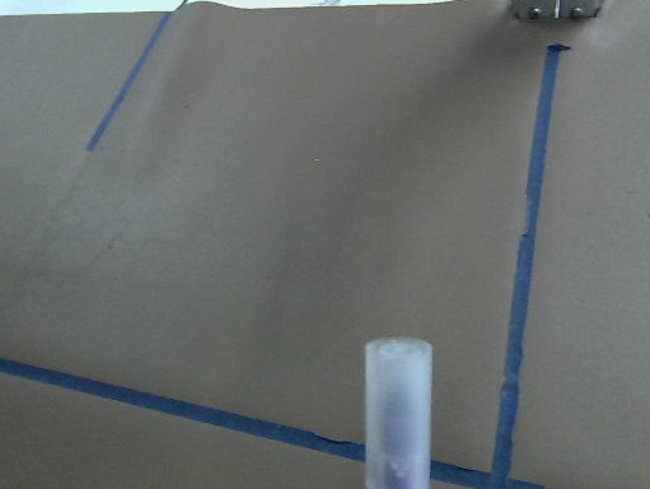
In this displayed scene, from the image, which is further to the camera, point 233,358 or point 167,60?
point 167,60

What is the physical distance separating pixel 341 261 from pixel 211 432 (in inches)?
5.63

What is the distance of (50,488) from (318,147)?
0.310 meters

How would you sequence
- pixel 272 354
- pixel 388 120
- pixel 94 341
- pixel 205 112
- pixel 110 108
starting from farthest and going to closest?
pixel 110 108 → pixel 205 112 → pixel 388 120 → pixel 94 341 → pixel 272 354

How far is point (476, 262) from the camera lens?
39.1 centimetres

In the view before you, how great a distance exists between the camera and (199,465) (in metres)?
0.368

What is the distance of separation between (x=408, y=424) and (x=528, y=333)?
9.77 inches

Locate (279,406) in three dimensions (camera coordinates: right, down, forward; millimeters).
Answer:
(-29, 103, 374)

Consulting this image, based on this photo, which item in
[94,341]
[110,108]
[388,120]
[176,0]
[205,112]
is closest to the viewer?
[94,341]

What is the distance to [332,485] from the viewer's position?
34.0cm

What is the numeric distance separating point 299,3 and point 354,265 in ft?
1.581

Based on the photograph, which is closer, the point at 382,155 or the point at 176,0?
the point at 382,155

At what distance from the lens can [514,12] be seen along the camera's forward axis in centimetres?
50.4

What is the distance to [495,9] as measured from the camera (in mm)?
512

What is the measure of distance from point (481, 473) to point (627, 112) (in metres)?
0.278

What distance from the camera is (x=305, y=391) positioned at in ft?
1.230

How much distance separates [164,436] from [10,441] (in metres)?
0.118

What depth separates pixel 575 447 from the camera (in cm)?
31.6

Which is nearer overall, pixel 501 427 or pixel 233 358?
pixel 501 427

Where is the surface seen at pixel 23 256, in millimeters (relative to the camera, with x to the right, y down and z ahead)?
(-255, 10, 506)

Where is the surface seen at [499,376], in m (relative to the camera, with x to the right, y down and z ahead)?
(0.104, 0.079, 0.348)

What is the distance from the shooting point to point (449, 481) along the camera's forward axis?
1.063 ft

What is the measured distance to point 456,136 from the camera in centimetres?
45.2
